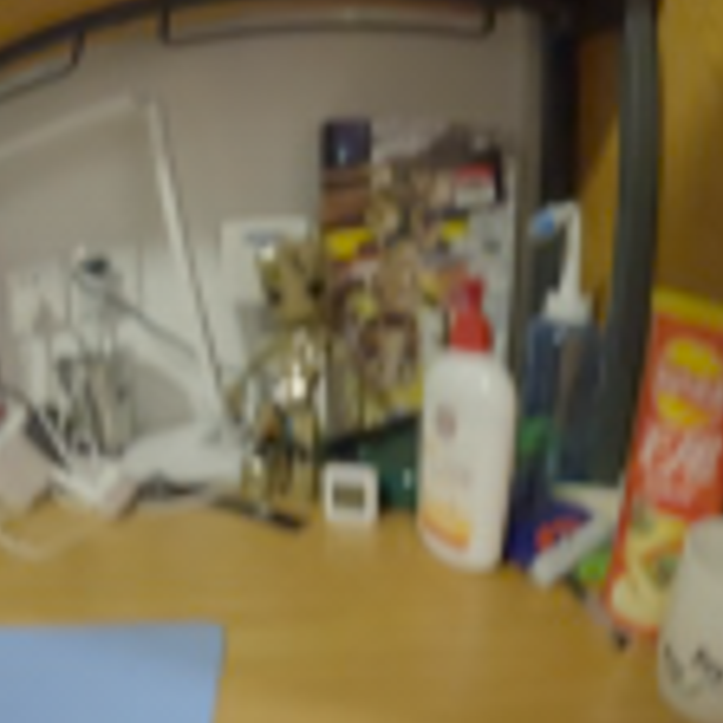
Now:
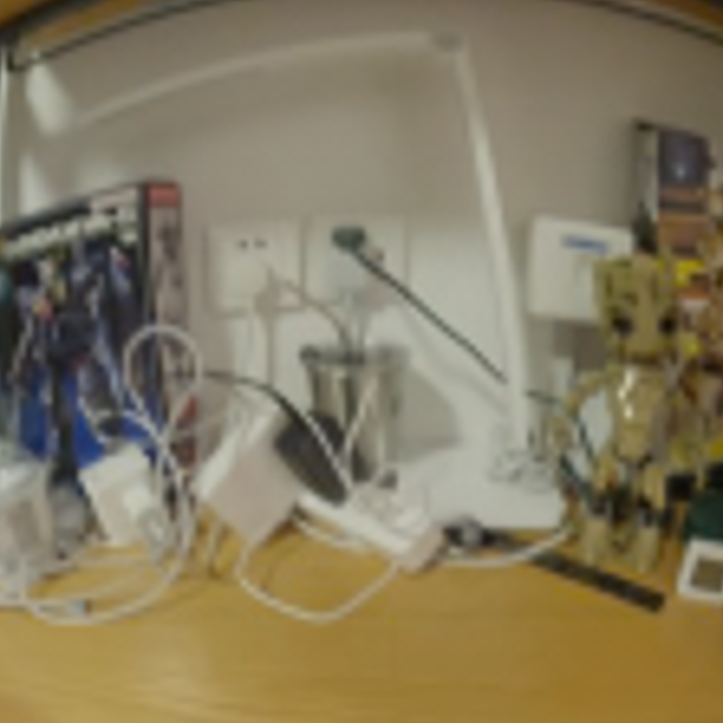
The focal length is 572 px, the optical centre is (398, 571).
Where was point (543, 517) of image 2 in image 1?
[226, 468]
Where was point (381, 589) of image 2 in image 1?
[88, 534]
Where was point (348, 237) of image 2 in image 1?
[91, 265]
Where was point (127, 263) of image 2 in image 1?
out of view
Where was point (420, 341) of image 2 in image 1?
[154, 340]
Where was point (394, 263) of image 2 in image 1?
[129, 280]
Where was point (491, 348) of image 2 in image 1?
[210, 337]
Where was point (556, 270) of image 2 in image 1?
[240, 263]
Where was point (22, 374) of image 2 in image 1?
out of view
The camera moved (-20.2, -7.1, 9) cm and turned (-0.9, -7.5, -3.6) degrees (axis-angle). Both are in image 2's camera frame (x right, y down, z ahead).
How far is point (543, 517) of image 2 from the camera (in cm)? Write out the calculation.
Match in image 1: (226, 468)
Lens distortion: too large to triangulate
Depth ≈ 44.6 cm
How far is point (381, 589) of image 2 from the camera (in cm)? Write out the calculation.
Match in image 1: (88, 534)
Lens distortion: too large to triangulate
Depth ≈ 39.8 cm
